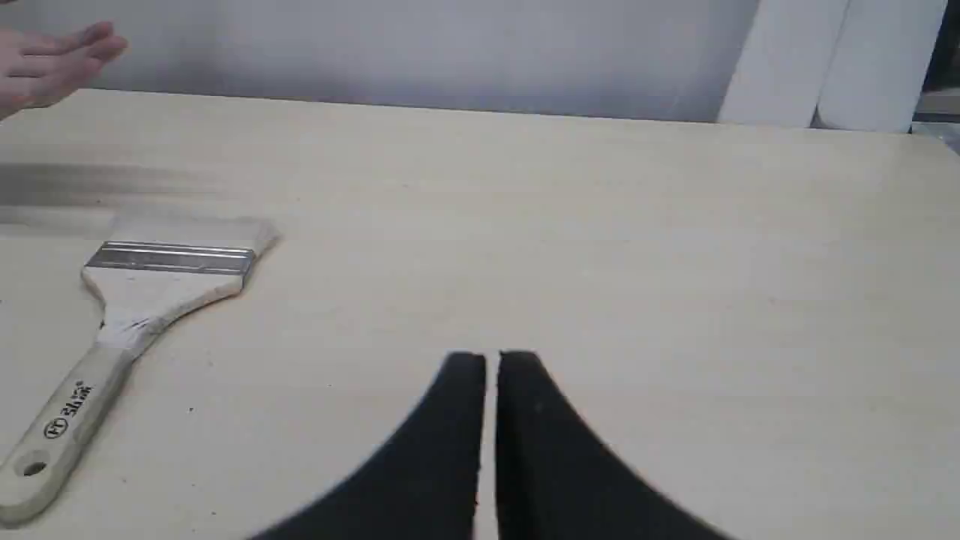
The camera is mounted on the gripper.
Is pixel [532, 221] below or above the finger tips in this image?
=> In the image, pixel [532, 221] is above the finger tips.
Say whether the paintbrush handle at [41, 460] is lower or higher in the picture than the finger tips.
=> The paintbrush handle at [41, 460] is lower in the picture.
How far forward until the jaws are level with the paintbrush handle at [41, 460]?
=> Approx. 13.0 cm.
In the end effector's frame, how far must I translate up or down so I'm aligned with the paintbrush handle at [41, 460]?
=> It's 11.8 cm down in the gripper's frame.
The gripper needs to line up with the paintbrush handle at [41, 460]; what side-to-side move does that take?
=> I'd say 19.0 cm to the left.
